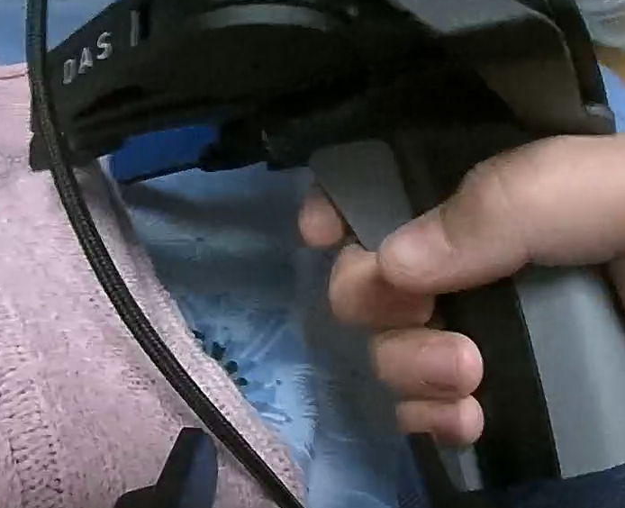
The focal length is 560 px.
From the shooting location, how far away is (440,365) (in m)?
0.124

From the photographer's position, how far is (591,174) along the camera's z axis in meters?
0.105

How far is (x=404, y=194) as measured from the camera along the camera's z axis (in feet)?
0.438

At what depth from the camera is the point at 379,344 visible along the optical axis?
0.448 feet

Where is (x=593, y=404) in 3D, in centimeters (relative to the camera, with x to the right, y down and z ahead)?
(6.6, 3.4, 11.5)

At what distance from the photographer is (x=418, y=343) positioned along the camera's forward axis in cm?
12.9

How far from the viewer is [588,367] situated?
0.383 ft

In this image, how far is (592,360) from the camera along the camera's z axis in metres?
0.117

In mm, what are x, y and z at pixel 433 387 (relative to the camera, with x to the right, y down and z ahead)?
(29, 31, 126)

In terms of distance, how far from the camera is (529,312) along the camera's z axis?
0.400 feet

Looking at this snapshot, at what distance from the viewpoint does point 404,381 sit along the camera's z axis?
5.13 inches
